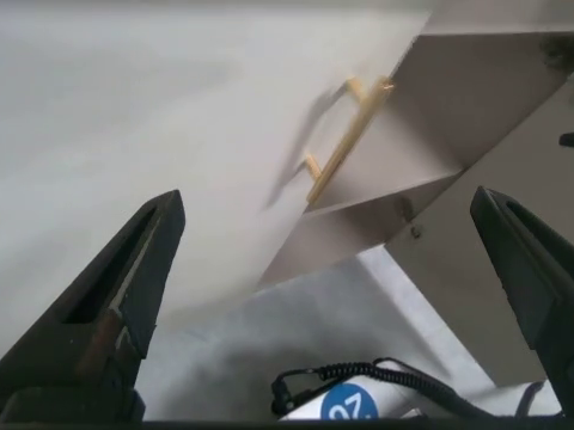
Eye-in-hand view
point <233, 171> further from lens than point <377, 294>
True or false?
False.
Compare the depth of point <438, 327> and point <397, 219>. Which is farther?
Point <438, 327>.
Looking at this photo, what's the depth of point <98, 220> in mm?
About 279 mm.
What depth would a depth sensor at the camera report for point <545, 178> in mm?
About 588 mm.
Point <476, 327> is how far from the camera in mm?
About 803 mm.
